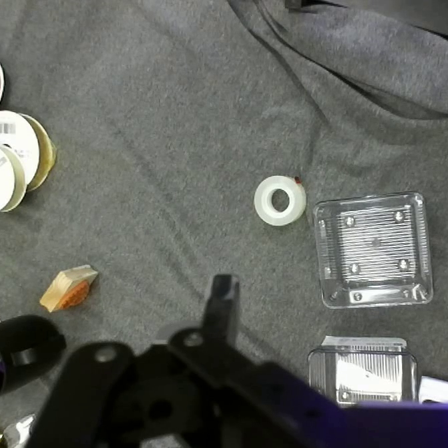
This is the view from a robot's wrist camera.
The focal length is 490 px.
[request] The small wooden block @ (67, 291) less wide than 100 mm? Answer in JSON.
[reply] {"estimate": true}
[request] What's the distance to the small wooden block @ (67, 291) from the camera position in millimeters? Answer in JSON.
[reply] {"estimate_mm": 569}
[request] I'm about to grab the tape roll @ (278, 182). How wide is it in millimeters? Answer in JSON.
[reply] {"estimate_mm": 56}
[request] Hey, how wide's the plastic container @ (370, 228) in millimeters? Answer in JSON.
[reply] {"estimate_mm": 114}
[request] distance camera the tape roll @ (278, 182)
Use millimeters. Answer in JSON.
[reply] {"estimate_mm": 521}
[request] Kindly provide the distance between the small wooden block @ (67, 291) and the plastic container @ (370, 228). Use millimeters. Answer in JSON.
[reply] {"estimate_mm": 354}
